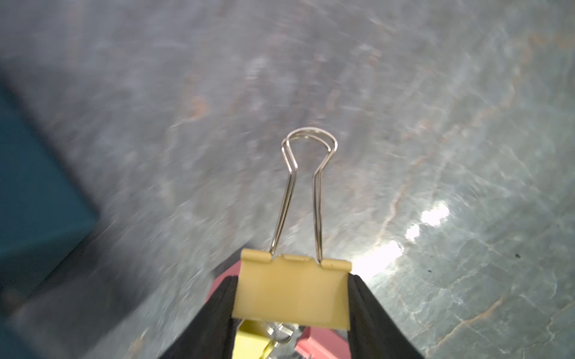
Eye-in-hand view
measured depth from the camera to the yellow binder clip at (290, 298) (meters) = 0.087
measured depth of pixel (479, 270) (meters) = 0.147
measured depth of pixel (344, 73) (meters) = 0.146
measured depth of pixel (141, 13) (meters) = 0.165
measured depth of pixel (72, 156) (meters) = 0.195
